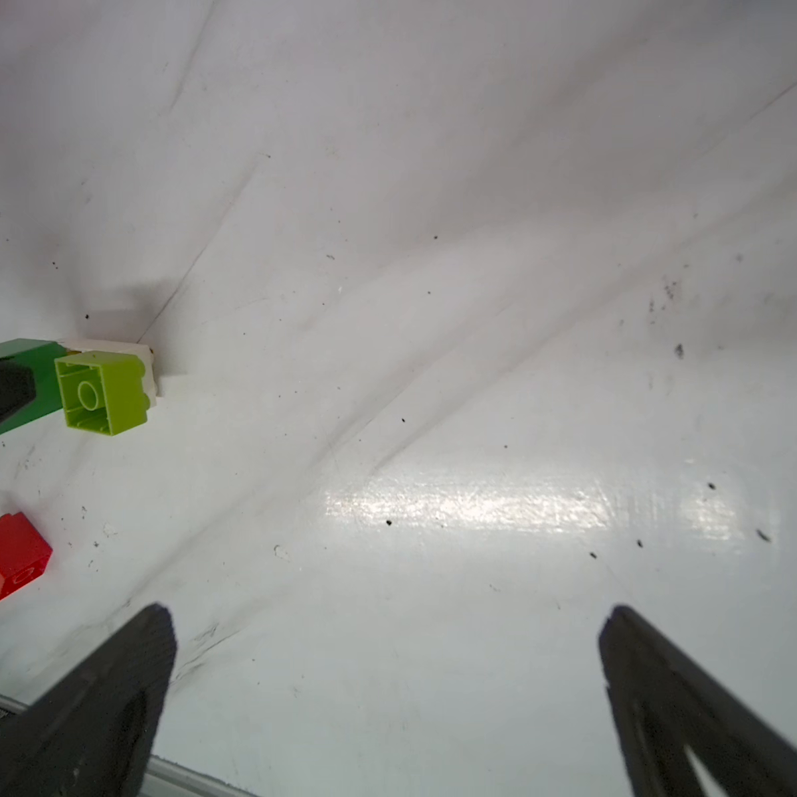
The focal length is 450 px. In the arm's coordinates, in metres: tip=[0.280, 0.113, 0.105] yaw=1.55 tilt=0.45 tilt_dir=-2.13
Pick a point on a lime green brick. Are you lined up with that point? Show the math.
Lime green brick: pixel (100, 377)
Spot straight below the gripper: (478, 461)
Offset right in the image ~ -0.169 m
Offset up in the image ~ 0.024 m
Image right, in the arm's axes = (cos(yaw), sin(yaw)) = (cos(1.55), sin(1.55)) = (0.021, 1.000)
Image up, in the arm's axes = (-sin(yaw), cos(yaw)) = (-1.000, 0.021)
Move = offset right * image right + offset up * image up = -0.169 * (0.021, 1.000) + 0.024 * (-1.000, 0.021) = (-0.028, -0.168) m
Target = tip + move = (0.280, 0.113) + (-0.028, -0.168) = (0.252, -0.055) m
Distance to move = sqrt((-0.028)**2 + (-0.168)**2) = 0.170 m
Lined up (within 0.02 m)? 0.170 >= 0.02, so no
